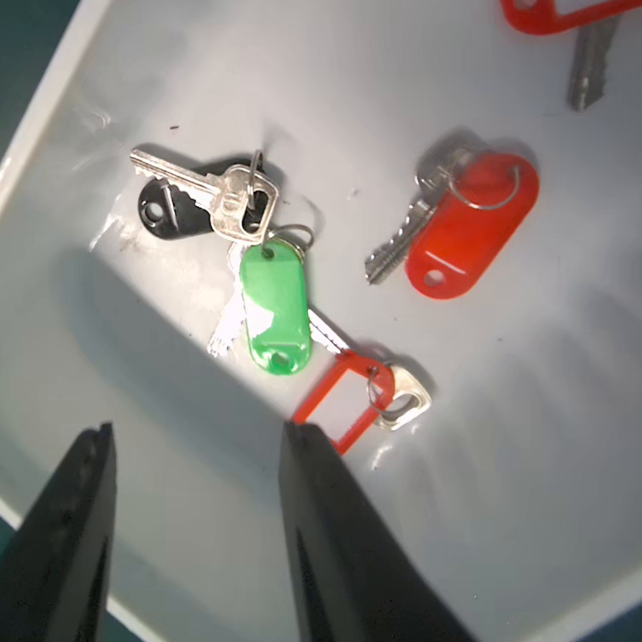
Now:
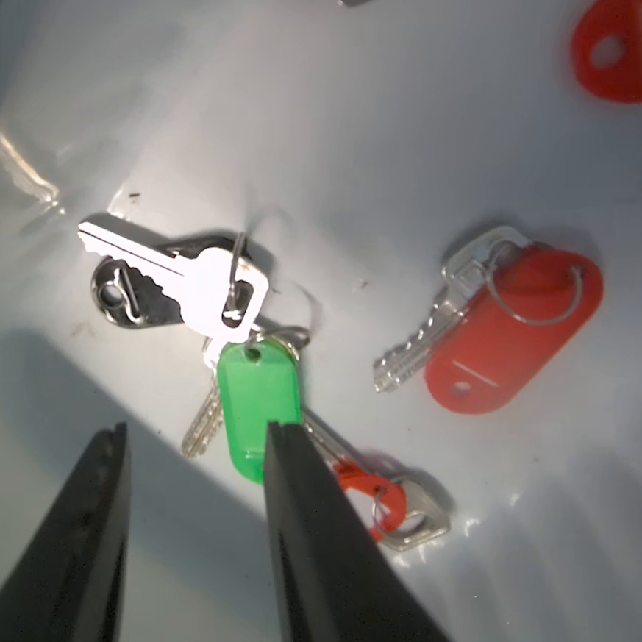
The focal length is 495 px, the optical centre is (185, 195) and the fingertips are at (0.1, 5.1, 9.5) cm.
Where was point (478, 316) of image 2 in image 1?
[444, 213]
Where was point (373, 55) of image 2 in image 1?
[357, 7]
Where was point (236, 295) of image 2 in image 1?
[253, 204]
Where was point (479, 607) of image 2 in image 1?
[458, 469]
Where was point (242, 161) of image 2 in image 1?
[258, 95]
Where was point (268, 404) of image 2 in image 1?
[280, 298]
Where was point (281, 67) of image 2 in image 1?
[288, 19]
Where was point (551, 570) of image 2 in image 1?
[514, 430]
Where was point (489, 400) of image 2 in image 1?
[457, 286]
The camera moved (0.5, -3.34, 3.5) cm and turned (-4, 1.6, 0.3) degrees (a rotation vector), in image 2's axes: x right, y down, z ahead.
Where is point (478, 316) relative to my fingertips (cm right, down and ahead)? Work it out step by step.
Match in image 1: (444, 213)
Lens distortion: small
Without the rotation = (444, 213) rotated by (4, -1.6, -0.3) degrees = (427, 177)
Disparity in y = 177 - 316 = -139 px
Pixels from centre = 177 - 195 = -18 px
Depth = (focal length × move down - pixels from centre × move ahead) / disparity = (495 × (-3.34) - (-18) × 3.5) / (-139) = (-1653.3 - (-63)) / (-139) = -1590.3 / (-139) = 11.4 cm
Right of the camera ≈ 6.8 cm
Down from the camera ≈ 2.6 cm
Offset = (right, down, depth) - fingertips = (6.8, 2.6, 11.4) - (0.1, 5.1, 9.5) = (6.7, -2.5, 1.9) cm
Between the fingers? no
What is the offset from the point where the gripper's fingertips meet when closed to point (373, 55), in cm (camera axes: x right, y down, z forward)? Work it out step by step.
Match in image 1: (357, 7)
Lens distortion: small, but non-square pixels can throw off triangulation
Depth ≈ 11.0 cm
Right of the camera ≈ 4.2 cm
Down from the camera ≈ -2.9 cm
Offset = (right, down, depth) - fingertips = (4.2, -2.9, 11.0) - (0.1, 5.1, 9.5) = (4.1, -8.0, 1.5) cm
Between the fingers? no
